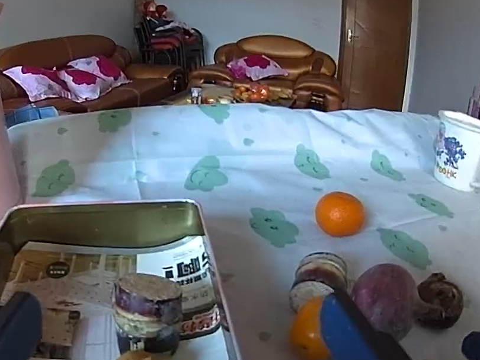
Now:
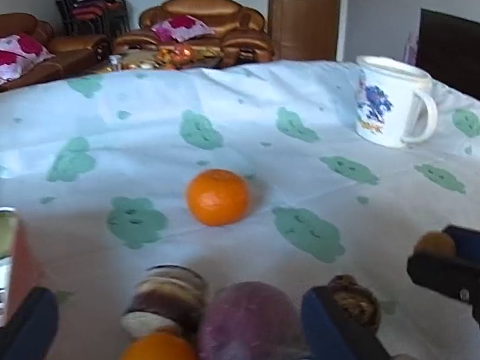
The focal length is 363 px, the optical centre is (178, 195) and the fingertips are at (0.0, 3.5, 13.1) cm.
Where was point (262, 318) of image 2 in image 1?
[401, 283]
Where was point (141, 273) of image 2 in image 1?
[297, 260]
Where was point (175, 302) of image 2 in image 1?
[334, 277]
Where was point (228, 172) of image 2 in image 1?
[349, 195]
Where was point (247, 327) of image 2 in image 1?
[392, 288]
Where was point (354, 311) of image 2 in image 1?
[448, 294]
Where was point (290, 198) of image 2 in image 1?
[388, 222]
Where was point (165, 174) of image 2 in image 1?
[288, 194]
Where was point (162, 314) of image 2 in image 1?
[326, 284]
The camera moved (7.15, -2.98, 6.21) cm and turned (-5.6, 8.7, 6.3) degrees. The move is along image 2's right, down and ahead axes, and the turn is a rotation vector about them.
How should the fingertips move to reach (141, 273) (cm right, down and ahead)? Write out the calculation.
Match in image 1: (297, 260)
Lens distortion: small
With the camera's turn undone = (297, 260) rotated by (5.6, -8.7, -6.3) degrees = (242, 212)
Parallax in x = 242 - 141 = 101 px
Pixels from centre = 242 - 178 = 64 px
Depth = (focal length * move right - pixels from centre * move ahead) / parallax = (363 * 7.15 - 64 * 6.21) / 101 = (2595.45 - 397.44) / 101 = 2198.01 / 101 = 21.8 cm
Right of the camera = (x - centre x) * depth / focal length = (141 - 178) * 21.8 / 363 = -2.2 cm
Down from the camera = (y - centre y) * depth / focal length = (273 - 195) * 21.8 / 363 = 4.7 cm
Offset = (right, down, depth) - fingertips = (-2.2, 4.7, 21.8) - (0.0, 3.5, 13.1) = (-2.2, 1.2, 8.7) cm
Between the fingers? no
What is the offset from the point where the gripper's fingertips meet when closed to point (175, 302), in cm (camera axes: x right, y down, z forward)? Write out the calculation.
Match in image 1: (334, 277)
Lens distortion: too large to triangulate
Depth ~ 16.8 cm
Right of the camera ~ -0.2 cm
Down from the camera ~ 5.1 cm
Offset = (right, down, depth) - fingertips = (-0.2, 5.1, 16.8) - (0.0, 3.5, 13.1) = (-0.2, 1.6, 3.7) cm
Between the fingers? no
